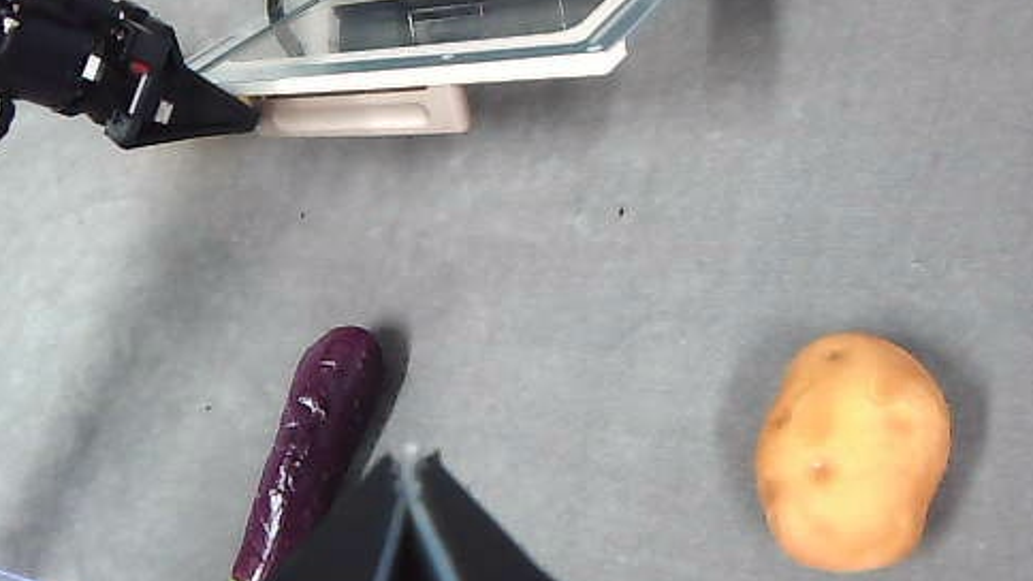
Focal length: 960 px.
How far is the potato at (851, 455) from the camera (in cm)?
36.6
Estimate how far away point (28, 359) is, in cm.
69.6
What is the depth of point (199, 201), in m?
0.676
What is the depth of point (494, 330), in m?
0.510
